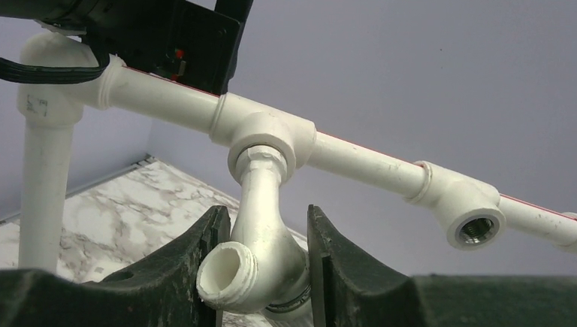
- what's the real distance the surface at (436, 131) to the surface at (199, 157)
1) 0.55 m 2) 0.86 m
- 1)
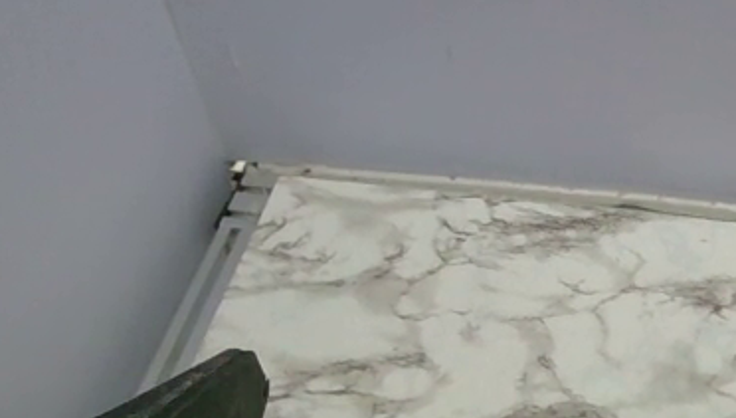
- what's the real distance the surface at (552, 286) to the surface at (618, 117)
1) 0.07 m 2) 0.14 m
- 2)
